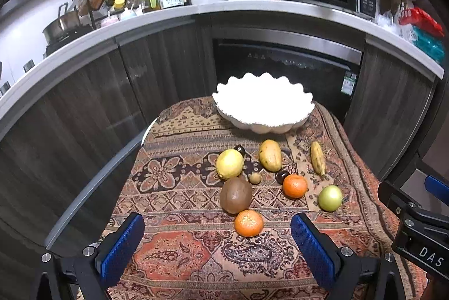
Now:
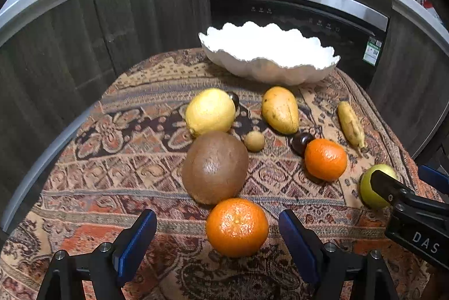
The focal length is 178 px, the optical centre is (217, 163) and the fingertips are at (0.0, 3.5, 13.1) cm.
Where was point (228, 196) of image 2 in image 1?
[243, 209]
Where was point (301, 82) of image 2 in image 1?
[286, 131]
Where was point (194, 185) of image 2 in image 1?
[227, 206]
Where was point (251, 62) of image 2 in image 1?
[251, 124]
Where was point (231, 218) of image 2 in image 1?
[246, 219]
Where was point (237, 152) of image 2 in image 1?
[246, 188]
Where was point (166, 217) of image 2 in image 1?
[212, 222]
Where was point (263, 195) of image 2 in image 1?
[260, 207]
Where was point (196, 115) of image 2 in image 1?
[223, 167]
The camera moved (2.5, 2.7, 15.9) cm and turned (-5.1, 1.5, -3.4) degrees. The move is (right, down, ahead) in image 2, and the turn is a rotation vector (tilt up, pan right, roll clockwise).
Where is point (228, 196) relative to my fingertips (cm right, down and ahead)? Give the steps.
Same point in image 1: (243, 209)
Lens distortion: small
Corrected for the turn = (243, 209) rotated by (5.1, -1.5, 3.4) degrees = (236, 194)
Disparity in x = 236 - 228 = 8 px, too small to triangulate
Depth ≈ 13.8 cm
Right of the camera = (x - centre x) · depth / focal length = (228 - 217) · 13.8 / 178 = 0.9 cm
Down from the camera = (y - centre y) · depth / focal length = (196 - 163) · 13.8 / 178 = 2.6 cm
From the fingertips = (right, down, depth) - fingertips = (0.9, 2.6, 13.8) - (0.0, 3.5, 13.1) = (0.9, -0.9, 0.7) cm
If I closed now, would that point be between the fingertips? maybe
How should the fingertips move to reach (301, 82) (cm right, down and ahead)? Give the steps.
Same point in image 1: (286, 131)
Lens distortion: too large to triangulate
Depth ≈ 23.8 cm
Right of the camera ≈ 13.4 cm
Down from the camera ≈ -12.8 cm
From the fingertips = (right, down, depth) - fingertips = (13.4, -12.8, 23.8) - (0.0, 3.5, 13.1) = (13.4, -16.3, 10.7) cm
If I closed now, would that point be between the fingertips? no
